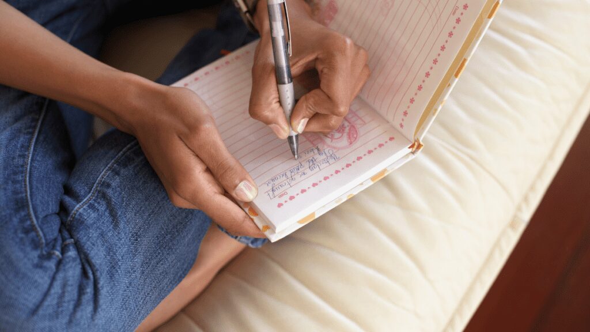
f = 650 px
The photo places the pen grip at pixel (x=287, y=98) at a depth of 19.7 inches.
Of the spot at (x=390, y=75) and the spot at (x=539, y=56), the lower depth value goes to the spot at (x=390, y=75).
Looking through the camera, the spot at (x=386, y=48) is about 20.7 inches away.
The depth of the spot at (x=451, y=247) is 22.4 inches.
